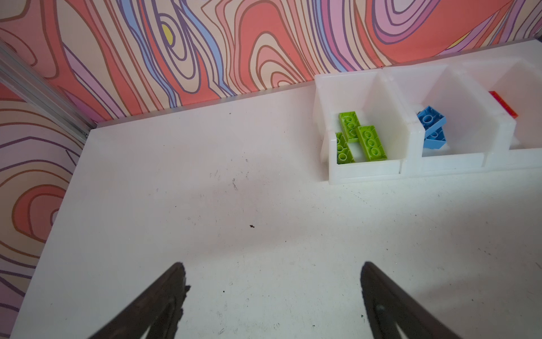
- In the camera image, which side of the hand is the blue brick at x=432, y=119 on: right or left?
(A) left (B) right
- B
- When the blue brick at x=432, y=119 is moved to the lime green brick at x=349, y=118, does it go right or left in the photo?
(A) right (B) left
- B
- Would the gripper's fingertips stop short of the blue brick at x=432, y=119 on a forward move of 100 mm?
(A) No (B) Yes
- B
